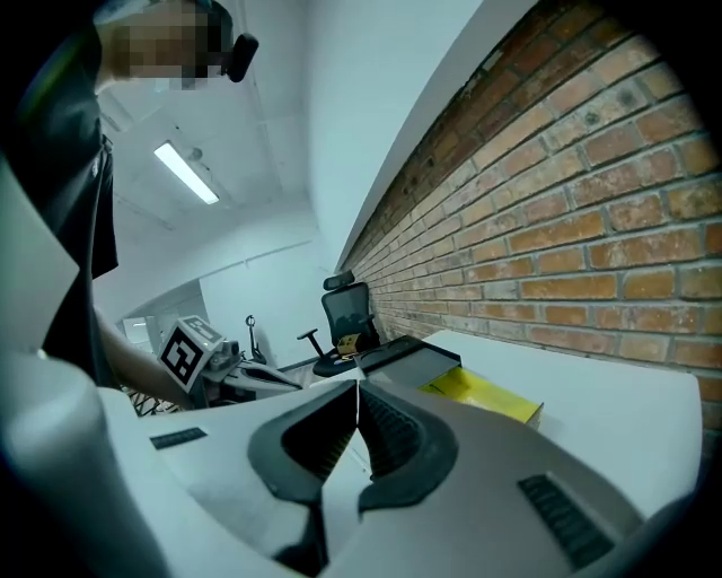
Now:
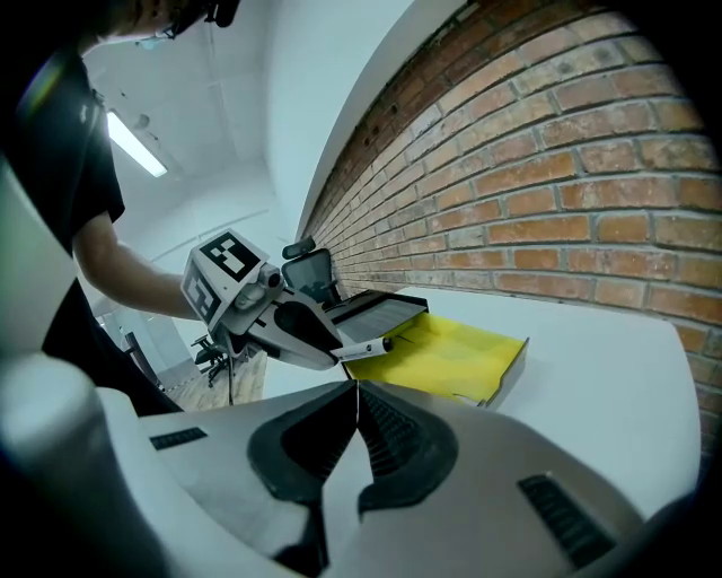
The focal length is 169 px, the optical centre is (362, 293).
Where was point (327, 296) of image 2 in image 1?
[364, 329]
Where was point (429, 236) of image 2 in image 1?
[465, 285]
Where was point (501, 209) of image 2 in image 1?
[533, 266]
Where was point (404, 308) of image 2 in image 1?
[439, 361]
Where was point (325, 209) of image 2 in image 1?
[365, 247]
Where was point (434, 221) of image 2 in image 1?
[470, 272]
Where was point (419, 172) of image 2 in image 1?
[455, 225]
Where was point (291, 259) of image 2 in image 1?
[331, 290]
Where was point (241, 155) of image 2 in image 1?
[287, 189]
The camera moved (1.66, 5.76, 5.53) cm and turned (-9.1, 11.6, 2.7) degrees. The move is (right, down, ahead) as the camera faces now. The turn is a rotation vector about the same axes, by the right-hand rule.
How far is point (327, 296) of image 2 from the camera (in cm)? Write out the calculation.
Same point in image 1: (364, 329)
Lens distortion: small
Corrected for the turn = (364, 329) rotated by (9.1, -11.6, -2.7) degrees = (331, 303)
Parallax in y = 303 - 296 = 7 px, too small to triangulate
Depth by eye ≈ 148.3 cm
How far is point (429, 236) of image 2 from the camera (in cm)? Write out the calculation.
Same point in image 1: (465, 285)
Lens distortion: too large to triangulate
Depth by eye ≈ 51.8 cm
